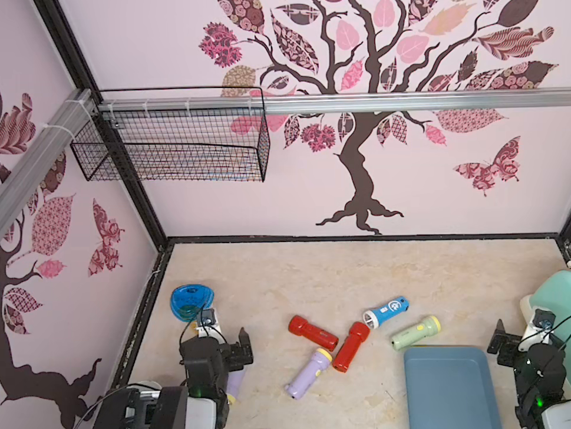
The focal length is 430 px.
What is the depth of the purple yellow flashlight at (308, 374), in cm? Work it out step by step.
Endpoints: (287, 396), (328, 351)
True size ≈ 12.9 cm
Apparent size = √((328 - 287)² + (396 - 351)²) = 61 px
Distance = focal length · true size / apparent size = 430 · 12.9 / 61 = 90.9 cm
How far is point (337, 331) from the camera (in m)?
1.033
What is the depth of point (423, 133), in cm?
104.3
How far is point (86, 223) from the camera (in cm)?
87.0
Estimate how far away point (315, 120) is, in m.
1.010
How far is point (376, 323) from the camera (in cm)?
101.5
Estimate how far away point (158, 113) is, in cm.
92.5
